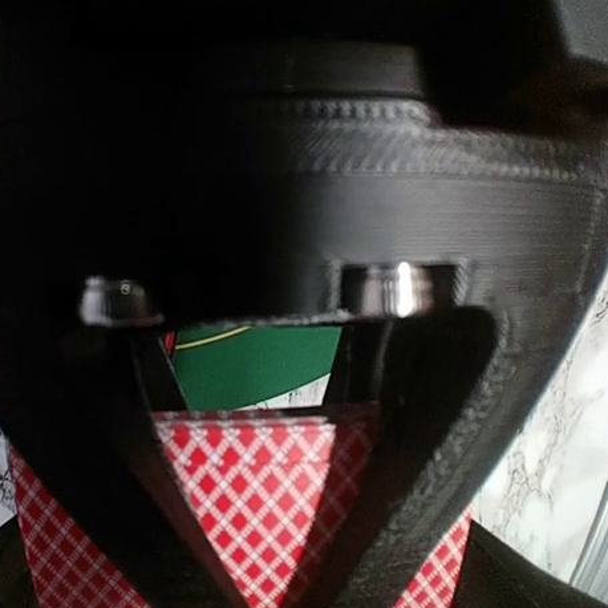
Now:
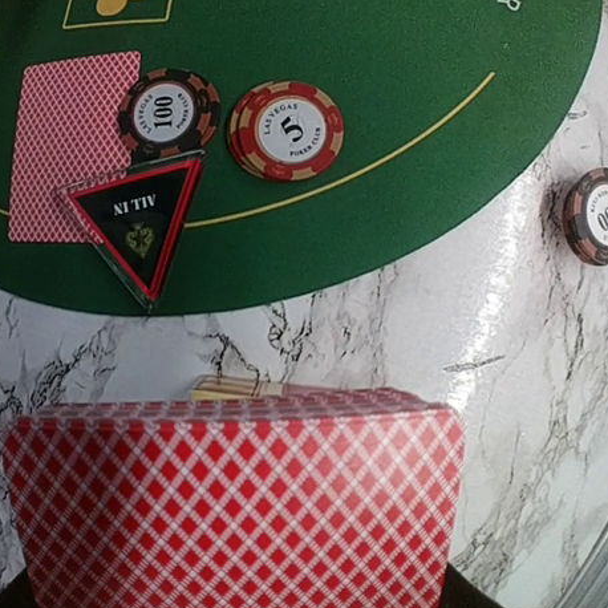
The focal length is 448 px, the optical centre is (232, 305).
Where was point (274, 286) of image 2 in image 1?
[257, 389]
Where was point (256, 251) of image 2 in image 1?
[240, 363]
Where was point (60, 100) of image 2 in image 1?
hidden
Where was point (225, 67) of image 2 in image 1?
hidden
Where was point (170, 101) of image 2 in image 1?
hidden
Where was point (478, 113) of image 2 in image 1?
hidden
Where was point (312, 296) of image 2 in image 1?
[289, 394]
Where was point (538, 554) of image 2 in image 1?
hidden
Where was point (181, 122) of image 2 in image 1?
hidden
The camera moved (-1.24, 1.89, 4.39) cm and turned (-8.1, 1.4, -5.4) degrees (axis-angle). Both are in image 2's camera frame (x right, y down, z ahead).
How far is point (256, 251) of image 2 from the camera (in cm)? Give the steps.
Same point in image 1: (240, 363)
Lens distortion: small
With the camera's turn undone = (240, 363) rotated by (8.1, -1.4, 5.4) degrees = (227, 299)
Disparity in y = 299 - 251 = 48 px
Pixels from centre = 299 - 305 = -6 px
Depth = (focal length * move down - pixels from centre * move ahead) / disparity = (448 * 1.89 - (-6) * 4.39) / 48 = (846.72 - (-26.34)) / 48 = 873.06 / 48 = 18.2 cm
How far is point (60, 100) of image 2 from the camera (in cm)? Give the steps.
Same point in image 1: hidden, so can't triangulate
Depth: about 18.4 cm
